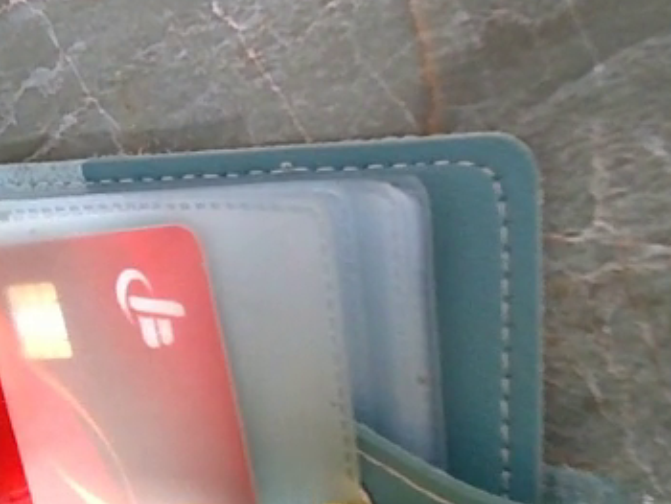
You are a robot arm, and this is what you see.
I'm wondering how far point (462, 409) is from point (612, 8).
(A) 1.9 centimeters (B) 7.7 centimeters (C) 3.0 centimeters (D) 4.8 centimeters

D

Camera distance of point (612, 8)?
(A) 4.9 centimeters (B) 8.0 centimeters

B

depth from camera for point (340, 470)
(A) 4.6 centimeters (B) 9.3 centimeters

B

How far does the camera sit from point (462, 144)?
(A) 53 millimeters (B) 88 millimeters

B

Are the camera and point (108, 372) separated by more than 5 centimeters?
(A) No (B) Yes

B

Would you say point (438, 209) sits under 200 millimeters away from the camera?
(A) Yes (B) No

A

